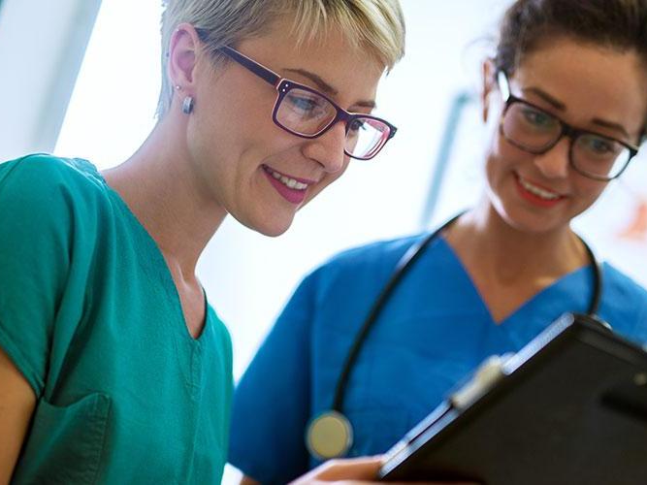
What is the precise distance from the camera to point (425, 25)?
260 centimetres

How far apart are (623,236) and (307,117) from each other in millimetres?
1679

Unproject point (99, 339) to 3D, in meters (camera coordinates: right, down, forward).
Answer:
(-0.18, 0.08, 0.91)

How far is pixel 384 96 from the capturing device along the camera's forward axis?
2.57 meters

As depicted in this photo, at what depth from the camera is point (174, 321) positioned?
105 centimetres

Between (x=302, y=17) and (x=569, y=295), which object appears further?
(x=569, y=295)

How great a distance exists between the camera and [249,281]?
2387 mm

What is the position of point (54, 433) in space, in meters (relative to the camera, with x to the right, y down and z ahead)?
(-0.21, 0.15, 0.87)

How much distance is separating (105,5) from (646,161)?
53.8 inches

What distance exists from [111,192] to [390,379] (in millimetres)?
584

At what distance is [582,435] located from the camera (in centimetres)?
92

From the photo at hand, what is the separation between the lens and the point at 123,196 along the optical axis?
3.39ft

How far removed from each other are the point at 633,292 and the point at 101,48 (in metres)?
0.92

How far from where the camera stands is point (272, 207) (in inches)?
40.8

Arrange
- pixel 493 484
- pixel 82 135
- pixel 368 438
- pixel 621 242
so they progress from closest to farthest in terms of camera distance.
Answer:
pixel 493 484, pixel 368 438, pixel 82 135, pixel 621 242

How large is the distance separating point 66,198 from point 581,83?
78 cm

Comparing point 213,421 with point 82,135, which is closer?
point 213,421

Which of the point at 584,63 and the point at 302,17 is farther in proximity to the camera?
the point at 584,63

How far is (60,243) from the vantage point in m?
0.88

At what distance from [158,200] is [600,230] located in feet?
5.56

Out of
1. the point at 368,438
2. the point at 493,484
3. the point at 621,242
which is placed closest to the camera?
the point at 493,484

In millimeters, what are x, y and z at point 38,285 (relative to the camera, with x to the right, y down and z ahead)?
(-219, 33, 855)

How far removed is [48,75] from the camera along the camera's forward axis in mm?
1718
